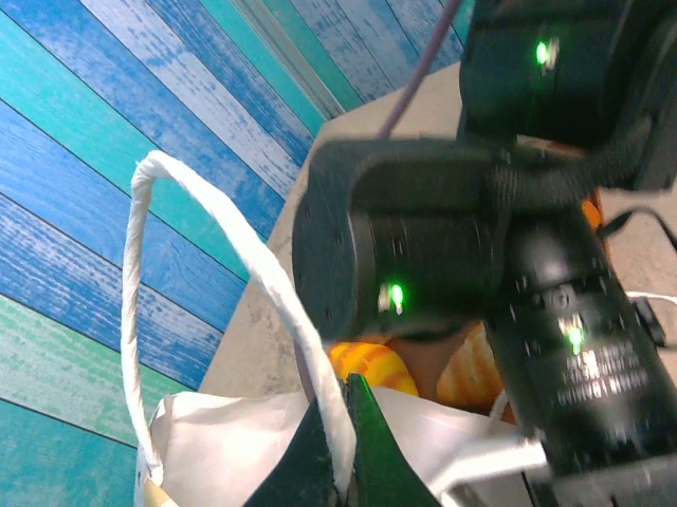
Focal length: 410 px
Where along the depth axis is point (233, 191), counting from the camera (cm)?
From the viewpoint of this photo, point (233, 191) is 71.8 cm away.
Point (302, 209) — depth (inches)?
Relative to the camera, point (302, 209) sits at a depth of 6.2 in.
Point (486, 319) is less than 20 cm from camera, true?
yes
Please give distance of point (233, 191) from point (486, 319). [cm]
The real-world distance between point (233, 191) and point (486, 319) is approximately 62.1 cm.
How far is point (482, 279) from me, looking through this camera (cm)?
The z-distance from the camera to point (482, 279) is 14.0 cm.
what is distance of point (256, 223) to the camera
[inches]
Relative to the camera, point (256, 223) sits at a depth of 29.3 in.
